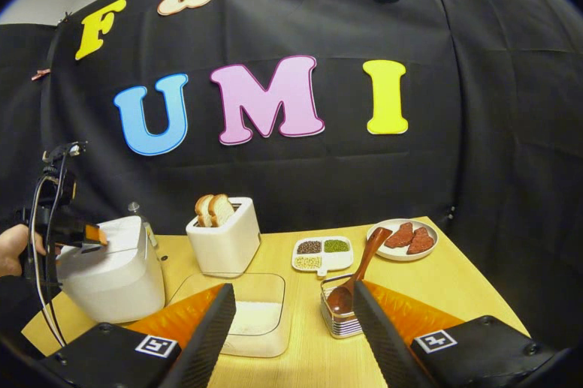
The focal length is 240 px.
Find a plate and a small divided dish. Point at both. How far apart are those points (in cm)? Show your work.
Plate: pixel (391, 254), depth ≈ 53.1 cm
Small divided dish: pixel (321, 255), depth ≈ 60.1 cm
Offset in the image plane ≈ 16.8 cm
Depth offset = 60.1 − 53.1 = 7.0 cm
Total distance = √(offset in the image plane² + depth offset²) = √(16.8² + 7.0²) = 18.2 cm
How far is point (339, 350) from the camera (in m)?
0.305
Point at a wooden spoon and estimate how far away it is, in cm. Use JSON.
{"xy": [341, 295], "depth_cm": 36.6}
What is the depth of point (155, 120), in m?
0.754
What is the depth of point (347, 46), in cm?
71.8
